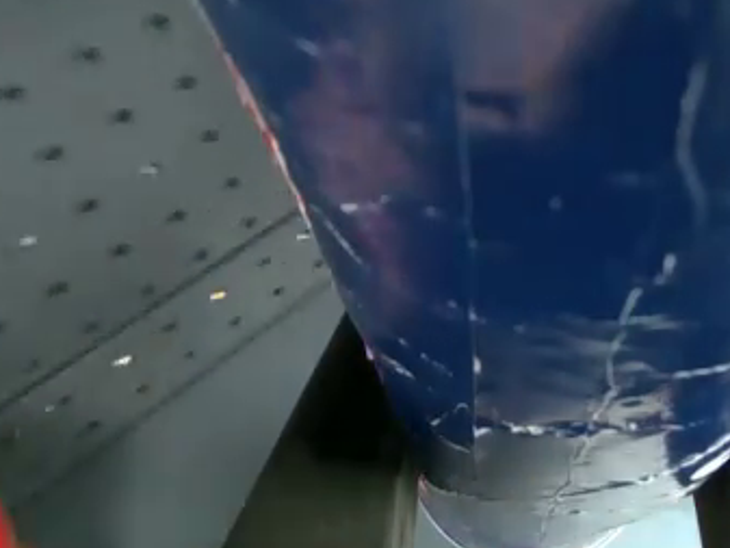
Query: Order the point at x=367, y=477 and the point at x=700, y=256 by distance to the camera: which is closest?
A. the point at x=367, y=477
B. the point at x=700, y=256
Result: B
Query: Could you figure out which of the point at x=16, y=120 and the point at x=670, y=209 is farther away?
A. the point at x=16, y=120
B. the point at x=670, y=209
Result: A
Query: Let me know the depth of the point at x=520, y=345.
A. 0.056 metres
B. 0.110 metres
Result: A
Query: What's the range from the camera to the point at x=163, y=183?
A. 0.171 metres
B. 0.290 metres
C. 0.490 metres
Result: B
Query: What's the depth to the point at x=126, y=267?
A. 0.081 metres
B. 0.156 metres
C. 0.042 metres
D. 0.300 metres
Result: D
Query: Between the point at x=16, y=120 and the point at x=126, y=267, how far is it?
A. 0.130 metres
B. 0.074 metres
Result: B
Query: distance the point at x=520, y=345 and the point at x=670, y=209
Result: 0.019 metres
